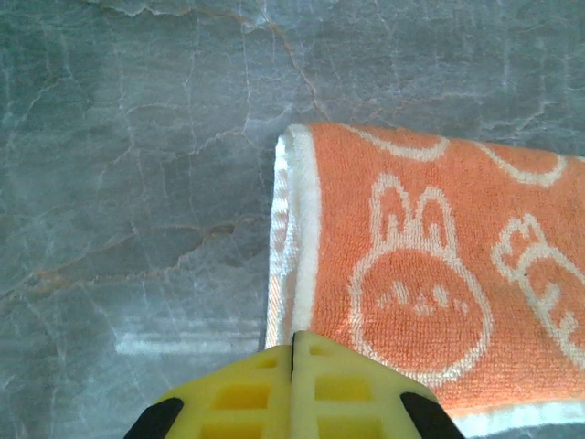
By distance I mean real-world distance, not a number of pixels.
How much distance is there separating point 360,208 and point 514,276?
0.061 m

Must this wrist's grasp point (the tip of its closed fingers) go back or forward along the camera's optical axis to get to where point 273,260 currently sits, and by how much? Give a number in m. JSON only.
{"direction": "forward", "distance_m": 0.049}

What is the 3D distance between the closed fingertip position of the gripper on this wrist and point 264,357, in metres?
0.015

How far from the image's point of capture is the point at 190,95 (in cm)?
13.3

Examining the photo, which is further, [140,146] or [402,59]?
[402,59]

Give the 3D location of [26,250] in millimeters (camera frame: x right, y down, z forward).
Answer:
(-93, 11, 127)

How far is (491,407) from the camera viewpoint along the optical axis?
11.3 cm

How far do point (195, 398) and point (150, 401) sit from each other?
0.101 m

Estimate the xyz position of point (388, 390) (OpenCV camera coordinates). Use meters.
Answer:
(0.018, 0.031, 0.065)

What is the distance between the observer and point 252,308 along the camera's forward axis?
0.496ft

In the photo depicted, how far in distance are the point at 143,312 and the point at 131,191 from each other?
0.155 feet

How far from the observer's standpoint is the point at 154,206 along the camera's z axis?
13.5 cm

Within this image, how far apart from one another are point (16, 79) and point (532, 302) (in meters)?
0.190

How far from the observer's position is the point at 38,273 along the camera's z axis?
12.9 cm

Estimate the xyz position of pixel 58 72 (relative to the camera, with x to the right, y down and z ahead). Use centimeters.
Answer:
(-7.8, -5.0, 12.1)

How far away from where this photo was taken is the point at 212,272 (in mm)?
145

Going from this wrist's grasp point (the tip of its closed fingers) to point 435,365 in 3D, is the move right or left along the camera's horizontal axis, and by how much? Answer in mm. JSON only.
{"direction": "right", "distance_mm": 42}

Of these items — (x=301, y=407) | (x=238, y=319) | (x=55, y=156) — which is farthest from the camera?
(x=238, y=319)

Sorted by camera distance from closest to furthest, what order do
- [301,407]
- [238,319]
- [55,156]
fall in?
1. [301,407]
2. [55,156]
3. [238,319]

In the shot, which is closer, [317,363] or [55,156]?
[317,363]

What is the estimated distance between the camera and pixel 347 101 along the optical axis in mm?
148

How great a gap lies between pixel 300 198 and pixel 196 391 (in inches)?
2.54

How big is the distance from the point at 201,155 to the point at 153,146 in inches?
0.69

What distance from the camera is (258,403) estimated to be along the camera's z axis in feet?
0.233

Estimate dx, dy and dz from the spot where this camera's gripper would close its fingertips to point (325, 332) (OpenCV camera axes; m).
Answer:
(0.009, -0.003, 0.007)

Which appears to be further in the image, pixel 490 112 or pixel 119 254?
pixel 490 112

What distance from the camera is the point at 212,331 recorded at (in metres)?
0.148
